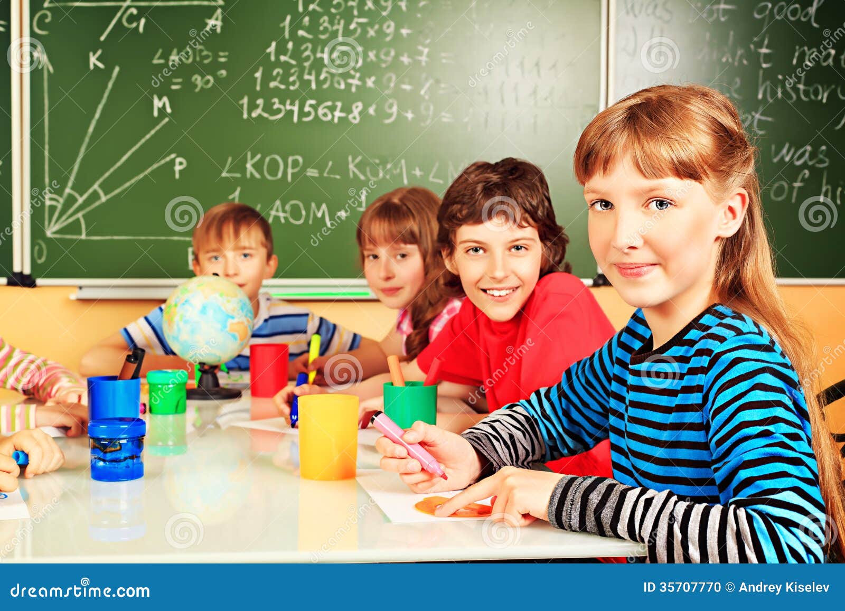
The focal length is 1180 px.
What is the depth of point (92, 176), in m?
2.97
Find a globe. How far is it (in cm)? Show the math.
Location: (208, 320)
Edges: (163, 329), (252, 311)
Size in the image = sqrt((252 - 163)^2 + (329 - 311)^2) = 91 px
Real size: about 16.6 cm
Distance from the camera = focal length * real size / size in the image = 1180 * 16.6 / 91 = 215.3 cm
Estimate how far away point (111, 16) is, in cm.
296.4
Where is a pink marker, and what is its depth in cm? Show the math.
Location: (411, 448)
Edges: (373, 414), (448, 478)
Size in the image = sqrt((448 - 373)^2 + (478 - 414)^2) = 99 px
Real size: about 11.4 cm
Distance from the camera = focal length * real size / size in the image = 1180 * 11.4 / 99 = 135.9 cm
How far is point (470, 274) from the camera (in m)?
1.78
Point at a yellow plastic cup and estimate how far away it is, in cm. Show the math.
Location: (328, 436)
Edges: (326, 479), (329, 395)
Size in the image = sqrt((329 - 326)^2 + (479 - 395)^2) = 84 px
Real size: about 10.3 cm
Distance from the camera = focal length * real size / size in the image = 1180 * 10.3 / 84 = 144.7 cm
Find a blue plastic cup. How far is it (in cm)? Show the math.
Location: (116, 449)
Edges: (115, 481), (118, 418)
Size in the image = sqrt((118 - 115)^2 + (481 - 418)^2) = 63 px
Real size: about 7.5 cm
Distance from the camera = focal length * real size / size in the image = 1180 * 7.5 / 63 = 140.5 cm
